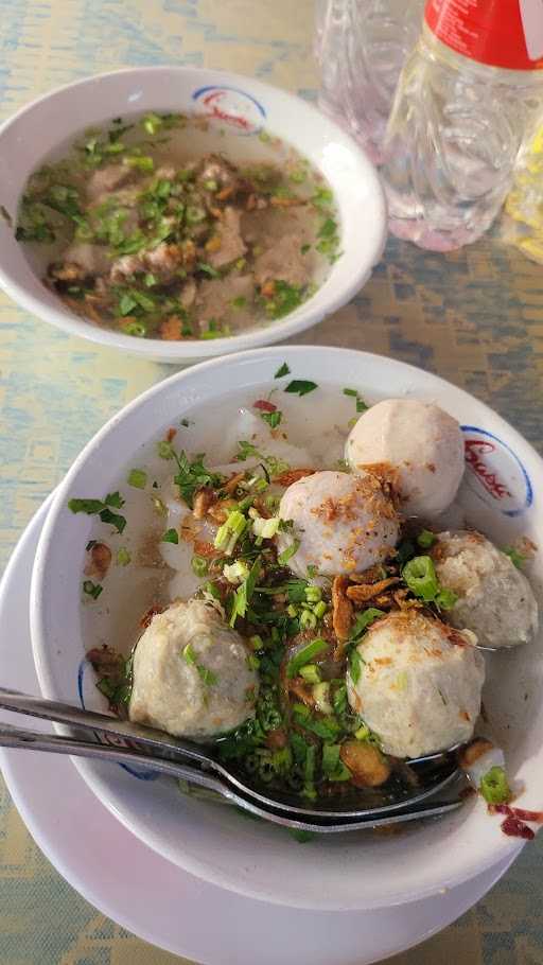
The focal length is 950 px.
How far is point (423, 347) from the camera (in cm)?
45.8
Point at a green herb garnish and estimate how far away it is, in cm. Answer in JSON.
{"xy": [102, 509], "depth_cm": 33.5}
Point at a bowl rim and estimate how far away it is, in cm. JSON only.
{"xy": [39, 630], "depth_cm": 30.1}
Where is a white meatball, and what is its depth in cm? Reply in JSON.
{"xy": [418, 684], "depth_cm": 28.9}
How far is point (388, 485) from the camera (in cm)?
33.3
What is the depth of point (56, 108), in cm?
47.0
